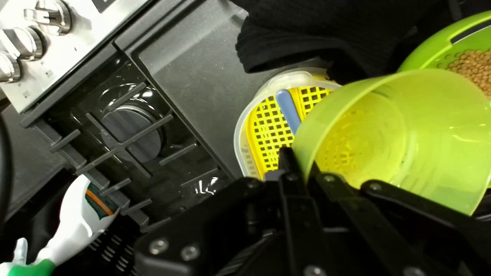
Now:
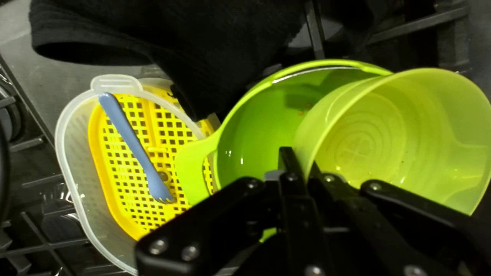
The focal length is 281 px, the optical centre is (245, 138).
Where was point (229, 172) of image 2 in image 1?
hidden
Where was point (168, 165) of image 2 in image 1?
hidden
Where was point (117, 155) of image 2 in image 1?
[267, 141]
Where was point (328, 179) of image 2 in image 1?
on the gripper
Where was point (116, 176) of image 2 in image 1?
[266, 160]
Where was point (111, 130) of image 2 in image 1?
[261, 122]
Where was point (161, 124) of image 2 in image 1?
[306, 106]
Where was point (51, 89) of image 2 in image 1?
[200, 100]
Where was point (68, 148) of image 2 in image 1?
[240, 143]
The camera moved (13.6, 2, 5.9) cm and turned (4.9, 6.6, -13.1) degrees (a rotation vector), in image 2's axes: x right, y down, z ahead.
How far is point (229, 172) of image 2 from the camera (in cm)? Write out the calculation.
In image 1: hidden, so can't triangulate
Depth ≈ 26.4 cm
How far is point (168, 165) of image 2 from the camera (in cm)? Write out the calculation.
In image 1: hidden, so can't triangulate
Depth ≈ 33.9 cm
